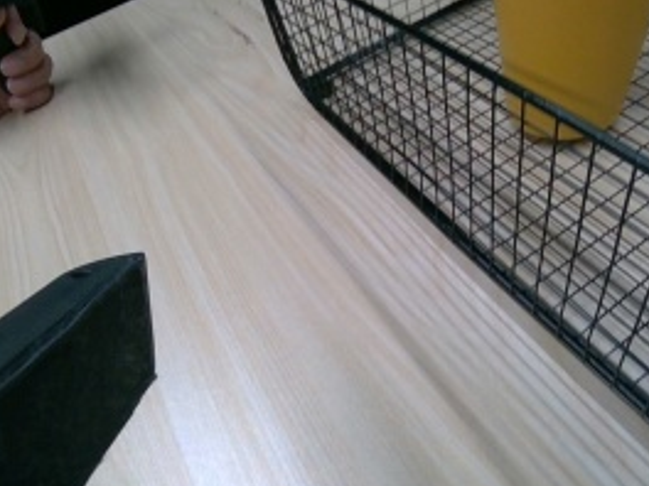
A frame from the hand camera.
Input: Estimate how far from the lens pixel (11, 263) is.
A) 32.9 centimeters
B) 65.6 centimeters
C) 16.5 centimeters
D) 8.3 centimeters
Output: A) 32.9 centimeters
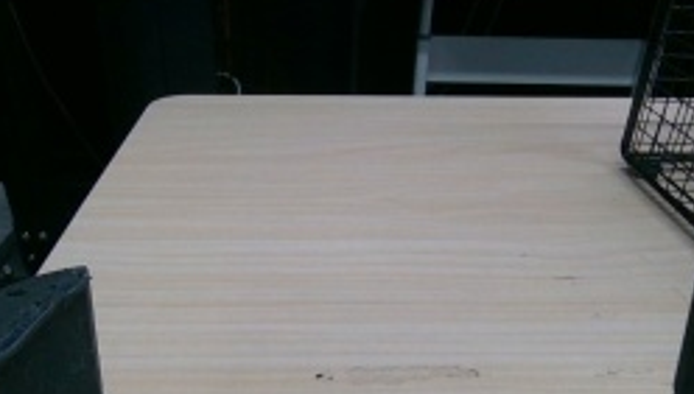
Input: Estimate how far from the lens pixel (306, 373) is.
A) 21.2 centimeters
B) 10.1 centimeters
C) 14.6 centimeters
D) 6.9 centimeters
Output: A) 21.2 centimeters
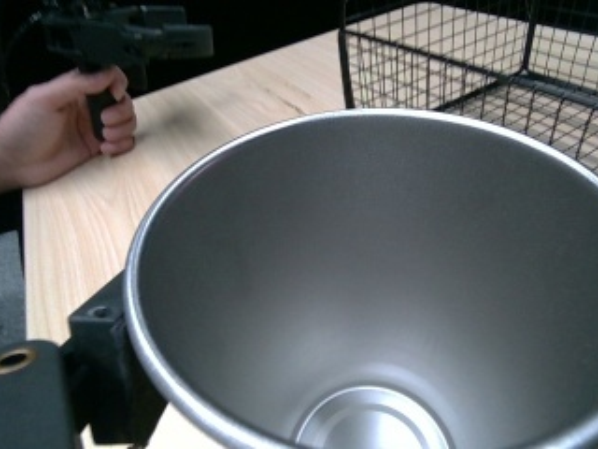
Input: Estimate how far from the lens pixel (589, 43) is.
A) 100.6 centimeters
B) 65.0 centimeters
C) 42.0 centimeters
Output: C) 42.0 centimeters
